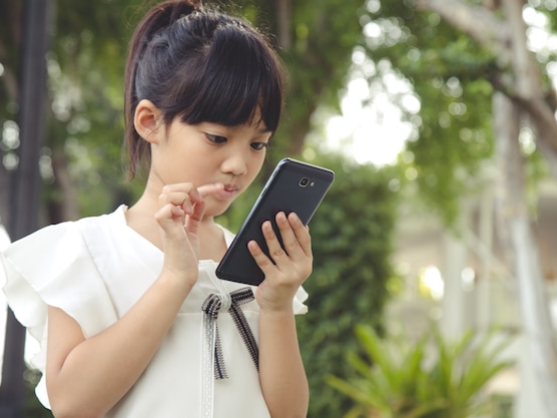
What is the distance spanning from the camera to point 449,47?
17.9 ft

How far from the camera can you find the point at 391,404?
695 cm

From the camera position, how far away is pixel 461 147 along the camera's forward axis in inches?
368

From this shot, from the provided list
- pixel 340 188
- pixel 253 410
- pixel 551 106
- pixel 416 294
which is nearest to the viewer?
pixel 253 410

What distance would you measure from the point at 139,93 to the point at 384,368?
5632 mm

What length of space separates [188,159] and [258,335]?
31 cm

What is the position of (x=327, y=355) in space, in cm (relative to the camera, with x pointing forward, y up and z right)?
(696, -113, 37)

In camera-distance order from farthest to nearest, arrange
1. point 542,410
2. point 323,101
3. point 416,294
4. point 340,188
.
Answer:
point 416,294, point 542,410, point 323,101, point 340,188

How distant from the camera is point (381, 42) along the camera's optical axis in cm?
857

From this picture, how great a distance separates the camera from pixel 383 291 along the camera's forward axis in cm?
729

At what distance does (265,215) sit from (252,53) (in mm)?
270

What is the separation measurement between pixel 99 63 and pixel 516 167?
15.9ft

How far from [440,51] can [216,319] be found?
4.18 m

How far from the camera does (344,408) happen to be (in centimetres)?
715

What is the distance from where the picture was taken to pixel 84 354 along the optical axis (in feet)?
4.29

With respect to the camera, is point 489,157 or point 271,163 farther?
point 489,157

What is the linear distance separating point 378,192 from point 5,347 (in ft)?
13.2

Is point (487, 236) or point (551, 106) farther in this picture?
point (487, 236)

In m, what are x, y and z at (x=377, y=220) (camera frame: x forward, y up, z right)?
(7.26, -0.09, 0.79)

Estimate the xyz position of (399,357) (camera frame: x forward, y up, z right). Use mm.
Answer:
(8252, -1354, 1102)

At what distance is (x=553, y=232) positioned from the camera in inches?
590

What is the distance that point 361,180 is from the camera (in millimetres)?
7125

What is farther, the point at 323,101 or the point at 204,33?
the point at 323,101
